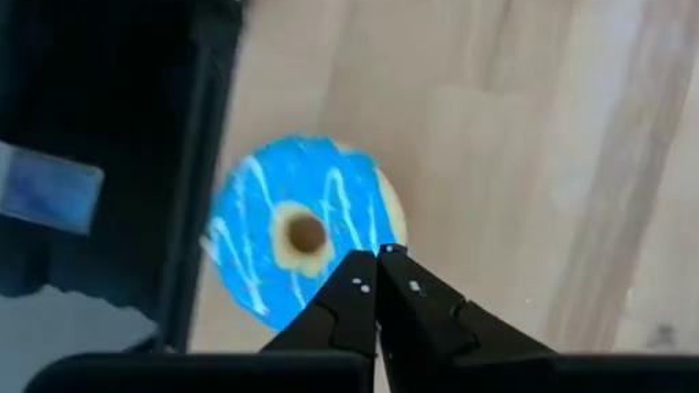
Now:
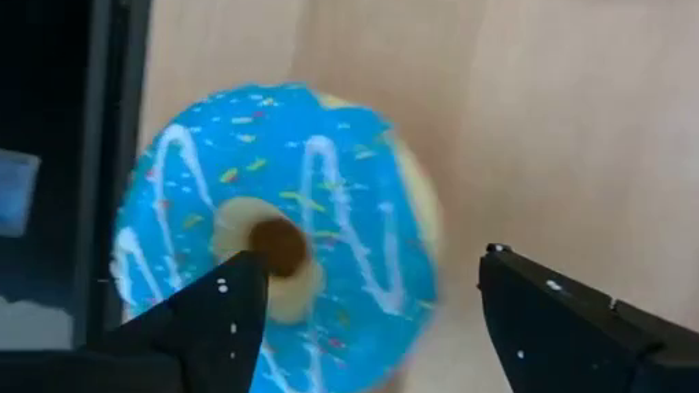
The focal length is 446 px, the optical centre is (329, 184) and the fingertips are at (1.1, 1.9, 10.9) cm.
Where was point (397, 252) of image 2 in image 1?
[376, 236]
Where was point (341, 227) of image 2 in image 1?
[345, 220]
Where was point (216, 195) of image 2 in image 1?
[274, 199]
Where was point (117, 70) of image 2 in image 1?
[208, 118]
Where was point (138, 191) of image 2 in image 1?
[227, 195]
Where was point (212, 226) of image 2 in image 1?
[270, 218]
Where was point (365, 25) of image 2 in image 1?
[366, 100]
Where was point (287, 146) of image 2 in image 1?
[317, 173]
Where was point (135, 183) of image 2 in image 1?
[225, 190]
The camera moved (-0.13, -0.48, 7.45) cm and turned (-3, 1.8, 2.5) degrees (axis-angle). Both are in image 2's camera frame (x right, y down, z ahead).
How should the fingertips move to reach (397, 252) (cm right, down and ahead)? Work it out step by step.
Same point in image 1: (376, 236)
Lens distortion: small
Corrected for the turn = (376, 236) rotated by (3, -1.8, -2.5) degrees = (363, 211)
Parallax in y = 211 - 252 = -41 px
Pixels from centre = 211 - 184 = 27 px
Depth = (focal length * move down - pixels from centre * move ahead) / parallax = (446 * (-0.48) - 27 * 7.45) / (-41) = (-214.08 - 201.15) / (-41) = -415.23 / (-41) = 10.1 cm
Right of the camera = (x - centre x) * depth / focal length = (397 - 329) * 10.1 / 446 = 1.5 cm
Down from the camera = (y - centre y) * depth / focal length = (252 - 184) * 10.1 / 446 = 1.5 cm
From the fingertips = (right, down, depth) - fingertips = (1.5, 1.5, 10.1) - (1.1, 1.9, 10.9) = (0.4, -0.4, -0.8) cm
Is that point where the fingertips would close? yes
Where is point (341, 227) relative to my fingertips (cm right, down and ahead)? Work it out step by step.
Same point in image 1: (345, 220)
Lens distortion: small
Corrected for the turn = (345, 220) rotated by (3, -1.8, -2.5) degrees = (332, 196)
Parallax in y = 196 - 227 = -31 px
Pixels from centre = 196 - 184 = 12 px
Depth = (focal length * move down - pixels from centre * move ahead) / parallax = (446 * (-0.48) - 12 * 7.45) / (-31) = (-214.08 - 89.4) / (-31) = -303.48 / (-31) = 9.8 cm
Right of the camera = (x - centre x) * depth / focal length = (341 - 329) * 9.8 / 446 = 0.3 cm
Down from the camera = (y - centre y) * depth / focal length = (227 - 184) * 9.8 / 446 = 0.9 cm
From the fingertips = (right, down, depth) - fingertips = (0.3, 0.9, 9.8) - (1.1, 1.9, 10.9) = (-0.8, -1.0, -1.1) cm
Is that point where the fingertips would close? maybe
